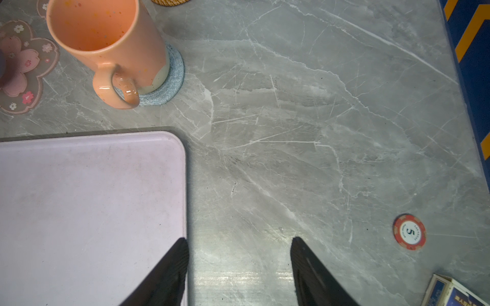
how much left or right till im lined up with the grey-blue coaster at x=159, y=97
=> 4.5 in to the left.
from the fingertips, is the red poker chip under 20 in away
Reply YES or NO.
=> YES.
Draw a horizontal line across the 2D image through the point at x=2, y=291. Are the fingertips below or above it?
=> Above.
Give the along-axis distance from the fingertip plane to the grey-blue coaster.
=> 7.7 in.
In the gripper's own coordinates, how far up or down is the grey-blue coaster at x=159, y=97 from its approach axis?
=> 1.4 in up.
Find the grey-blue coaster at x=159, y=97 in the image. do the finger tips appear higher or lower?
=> Lower.
